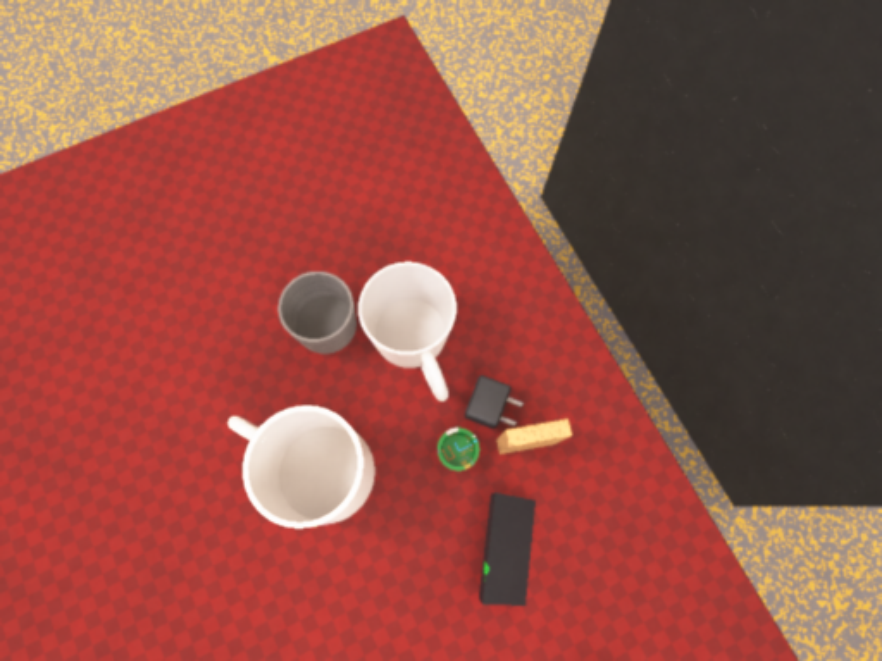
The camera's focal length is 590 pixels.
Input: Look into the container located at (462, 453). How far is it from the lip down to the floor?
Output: 0.6in
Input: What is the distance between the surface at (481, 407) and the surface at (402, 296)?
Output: 5.2in
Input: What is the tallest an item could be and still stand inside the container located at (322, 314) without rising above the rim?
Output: 1.9in
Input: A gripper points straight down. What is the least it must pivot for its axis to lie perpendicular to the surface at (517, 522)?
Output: 44 deg
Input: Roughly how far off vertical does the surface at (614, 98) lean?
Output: 0 deg
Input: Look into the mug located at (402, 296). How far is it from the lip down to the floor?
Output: 2.8in
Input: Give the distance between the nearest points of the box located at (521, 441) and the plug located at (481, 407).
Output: 0.3in
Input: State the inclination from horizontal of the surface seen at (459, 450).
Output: 0 deg
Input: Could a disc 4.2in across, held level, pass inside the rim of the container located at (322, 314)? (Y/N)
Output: N
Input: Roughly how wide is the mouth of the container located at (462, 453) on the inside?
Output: 1.2in
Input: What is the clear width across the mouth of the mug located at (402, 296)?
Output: 3.1in
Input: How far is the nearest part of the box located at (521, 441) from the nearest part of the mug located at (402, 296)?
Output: 2.2in
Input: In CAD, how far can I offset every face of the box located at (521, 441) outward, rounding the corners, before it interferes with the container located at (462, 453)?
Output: 0.8in
